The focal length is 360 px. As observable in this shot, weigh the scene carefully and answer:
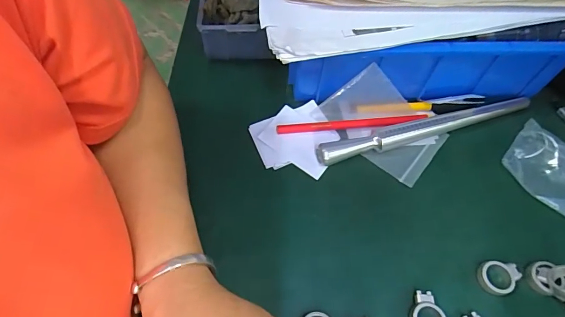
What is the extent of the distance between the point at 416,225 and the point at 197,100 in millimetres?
252

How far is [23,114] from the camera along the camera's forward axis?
0.478 feet

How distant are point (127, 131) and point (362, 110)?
0.786 ft

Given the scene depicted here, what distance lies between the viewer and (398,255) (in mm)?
315

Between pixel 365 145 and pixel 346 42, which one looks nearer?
pixel 346 42

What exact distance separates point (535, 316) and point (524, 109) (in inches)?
8.15

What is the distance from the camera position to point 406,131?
0.359 m

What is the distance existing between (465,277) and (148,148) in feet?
0.897

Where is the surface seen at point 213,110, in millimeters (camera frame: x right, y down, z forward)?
(-75, -52, 387)

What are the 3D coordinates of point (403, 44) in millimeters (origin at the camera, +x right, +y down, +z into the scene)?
(107, -101, 321)

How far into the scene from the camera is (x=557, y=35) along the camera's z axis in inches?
13.32

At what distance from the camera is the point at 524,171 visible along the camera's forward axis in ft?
1.164

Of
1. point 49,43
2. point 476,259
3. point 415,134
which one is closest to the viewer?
point 49,43

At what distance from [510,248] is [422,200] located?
0.262 feet

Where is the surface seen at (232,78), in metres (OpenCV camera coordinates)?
(-0.057, -0.092, 0.408)

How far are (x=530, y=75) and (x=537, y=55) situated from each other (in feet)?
0.105

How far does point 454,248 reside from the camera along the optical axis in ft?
1.059

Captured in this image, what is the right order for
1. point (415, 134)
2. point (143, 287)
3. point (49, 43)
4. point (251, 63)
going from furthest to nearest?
point (251, 63)
point (415, 134)
point (143, 287)
point (49, 43)

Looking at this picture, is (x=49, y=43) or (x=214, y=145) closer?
(x=49, y=43)

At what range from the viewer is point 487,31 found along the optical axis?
1.069 feet

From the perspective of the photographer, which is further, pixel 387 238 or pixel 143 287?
pixel 387 238

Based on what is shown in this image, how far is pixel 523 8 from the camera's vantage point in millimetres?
319

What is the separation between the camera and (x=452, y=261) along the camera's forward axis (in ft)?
1.039
